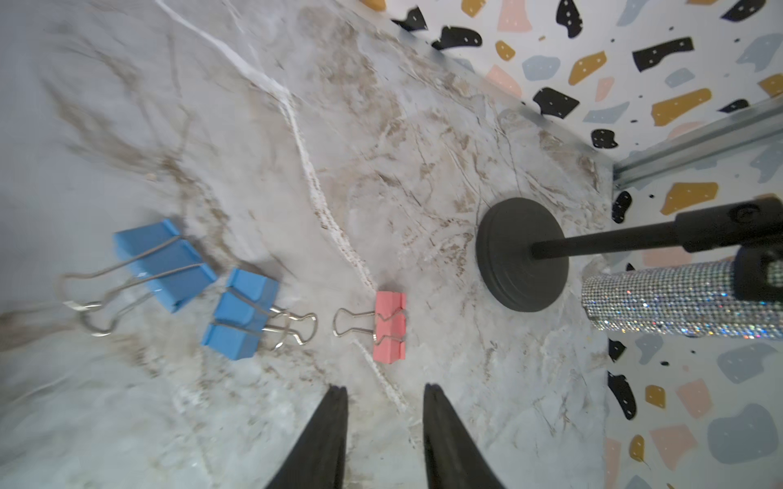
The approach depth from the fingertips to the blue binder clip at 246,308 is about 78mm.
To grasp the blue binder clip at 246,308, the jaws have to slide left.
